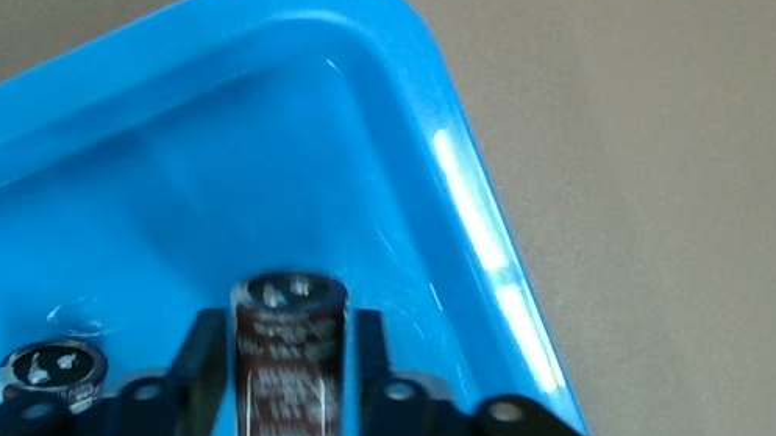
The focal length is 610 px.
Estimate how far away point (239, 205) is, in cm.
18.1
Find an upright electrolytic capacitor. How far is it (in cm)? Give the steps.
Position in the image: (286, 372)
Edges: (236, 387), (342, 387)
Size in pixels = 342 - 236 = 106 px
Real size: about 2.6 cm
Depth = focal length * real size / size in pixels = 610 * 2.6 / 106 = 15.0 cm
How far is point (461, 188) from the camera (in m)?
0.150
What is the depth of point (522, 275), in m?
0.156
